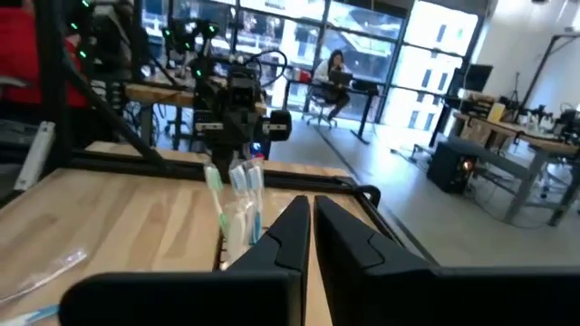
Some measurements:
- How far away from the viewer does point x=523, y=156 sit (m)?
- 3.04 m
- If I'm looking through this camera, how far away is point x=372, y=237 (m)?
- 0.07 m
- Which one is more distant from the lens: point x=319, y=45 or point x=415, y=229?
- point x=319, y=45
